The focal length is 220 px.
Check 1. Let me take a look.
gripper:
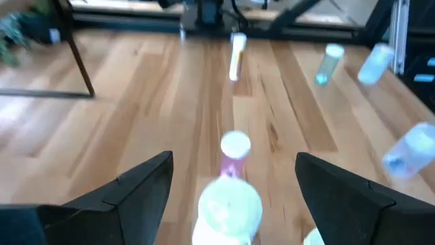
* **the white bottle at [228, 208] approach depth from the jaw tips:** 6 millimeters
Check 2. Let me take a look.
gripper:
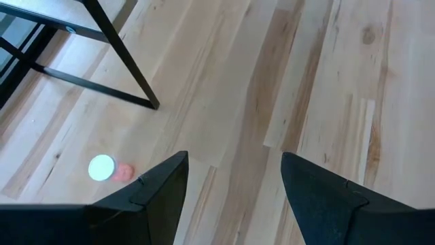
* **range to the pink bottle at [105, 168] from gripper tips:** 237 millimeters
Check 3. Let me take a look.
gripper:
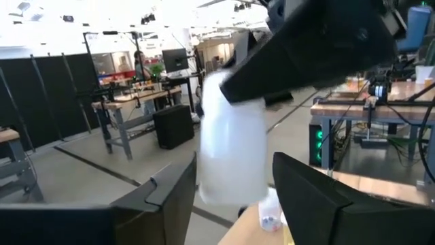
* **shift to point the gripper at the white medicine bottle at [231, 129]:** Left: 3 millimeters and up: 8 millimeters
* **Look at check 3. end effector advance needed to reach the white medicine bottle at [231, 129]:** 25 millimeters
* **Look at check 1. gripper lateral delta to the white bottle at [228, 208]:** Left: 5 millimeters
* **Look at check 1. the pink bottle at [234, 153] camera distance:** 193 millimeters
